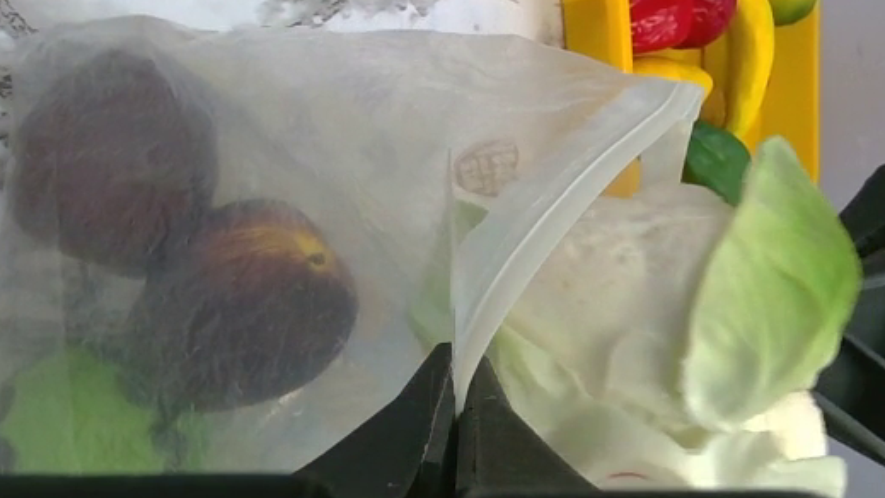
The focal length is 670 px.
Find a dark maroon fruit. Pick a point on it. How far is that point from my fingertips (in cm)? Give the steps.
Where the fingertips would meet: at (458, 370), depth ~ 14.9 cm
Dark maroon fruit: at (116, 157), depth ~ 28.1 cm
Ahead = object depth - fingertip depth = 28.1 - 14.9 = 13.2 cm
Right of the fingertips ~ -15.1 cm
Down from the fingertips ~ -7.3 cm
Straight-line distance = sqrt(ahead**2 + right**2 + down**2) = sqrt(13.2**2 + (-15.1)**2 + (-7.3)**2) = 21.3 cm
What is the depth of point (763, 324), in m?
0.158
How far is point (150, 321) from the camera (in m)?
0.282
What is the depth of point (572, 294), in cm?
15.7
